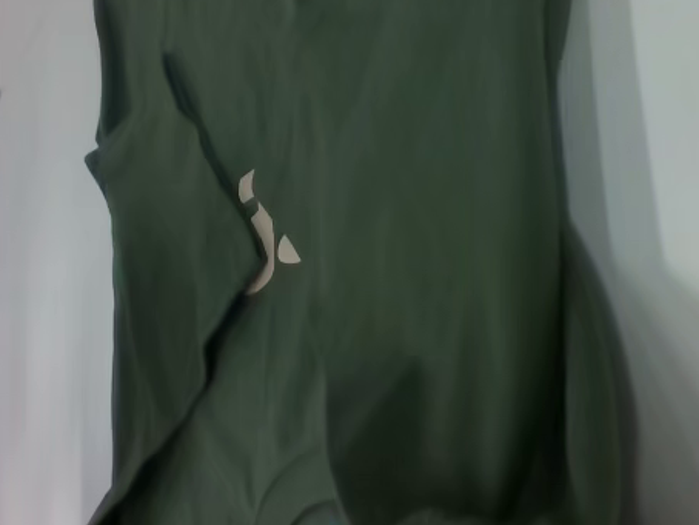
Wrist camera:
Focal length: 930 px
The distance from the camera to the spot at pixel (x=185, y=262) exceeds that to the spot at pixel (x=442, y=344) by 17.9 centimeters.
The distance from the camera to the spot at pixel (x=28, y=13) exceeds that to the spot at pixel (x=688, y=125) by 63.2 centimeters.
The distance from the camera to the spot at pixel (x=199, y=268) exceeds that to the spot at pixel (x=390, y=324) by 14.2 centimeters.
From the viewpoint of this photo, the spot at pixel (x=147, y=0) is 54.3 centimeters away.
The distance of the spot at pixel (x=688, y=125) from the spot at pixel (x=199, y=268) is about 26.9 centimeters.
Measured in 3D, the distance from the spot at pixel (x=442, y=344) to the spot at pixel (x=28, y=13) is 70.8 centimeters.
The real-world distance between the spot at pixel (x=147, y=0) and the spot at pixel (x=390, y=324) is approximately 32.6 centimeters.
